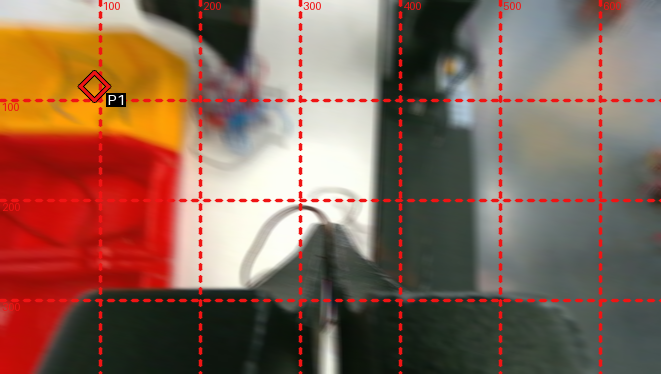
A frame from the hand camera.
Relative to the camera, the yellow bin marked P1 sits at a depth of 41 centimeters.
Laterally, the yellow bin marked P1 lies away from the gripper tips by 30 centimeters left.
